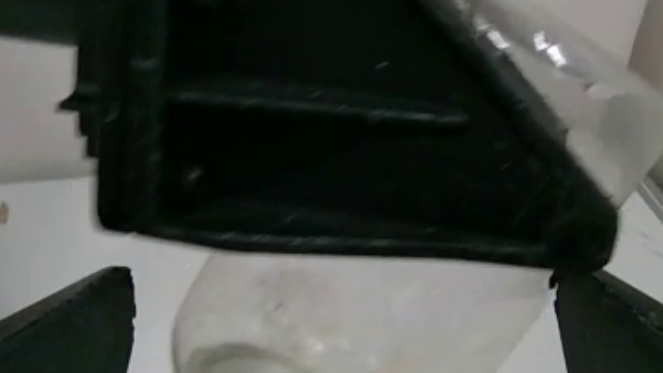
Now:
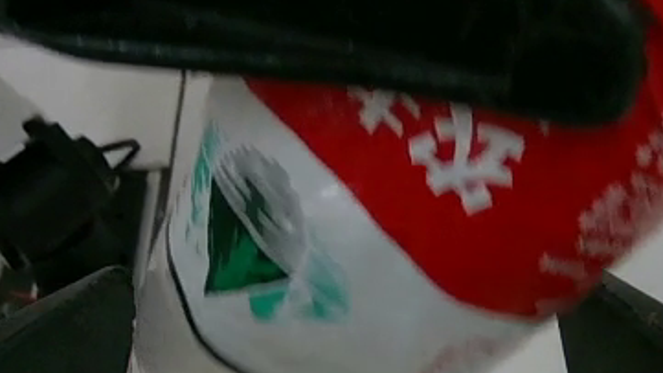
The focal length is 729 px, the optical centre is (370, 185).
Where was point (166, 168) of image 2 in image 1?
out of view
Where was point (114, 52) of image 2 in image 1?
moved
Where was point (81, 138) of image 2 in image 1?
out of view
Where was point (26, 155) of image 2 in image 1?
out of view
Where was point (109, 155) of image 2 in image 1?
out of view
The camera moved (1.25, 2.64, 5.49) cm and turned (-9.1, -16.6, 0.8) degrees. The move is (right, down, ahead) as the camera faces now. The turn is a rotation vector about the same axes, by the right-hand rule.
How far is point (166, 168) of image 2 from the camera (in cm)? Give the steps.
Same point in image 1: out of view, so can't triangulate
Estimated depth ≈ 62.7 cm
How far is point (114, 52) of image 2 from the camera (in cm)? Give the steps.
Same point in image 1: it moved, so can't triangulate
Estimated depth ≈ 9.3 cm
